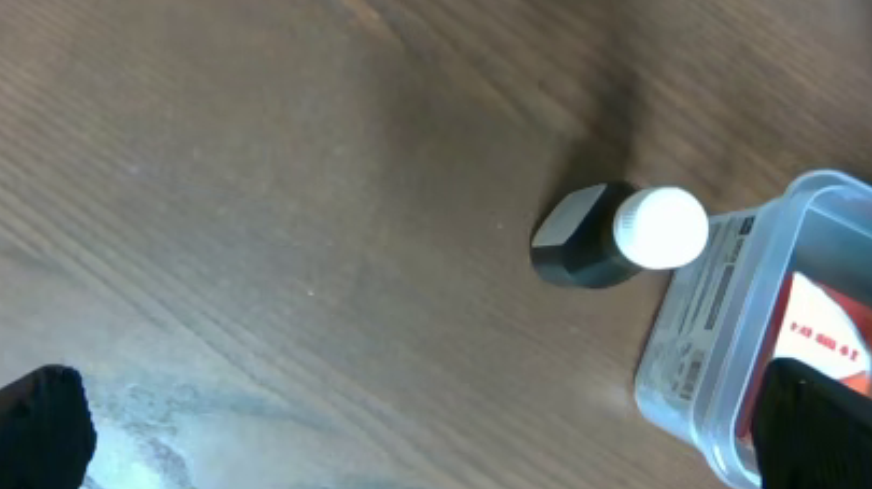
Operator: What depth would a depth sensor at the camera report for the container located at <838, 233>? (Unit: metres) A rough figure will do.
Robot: 0.32 metres.
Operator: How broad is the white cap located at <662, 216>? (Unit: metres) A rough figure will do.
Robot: 0.03 metres.
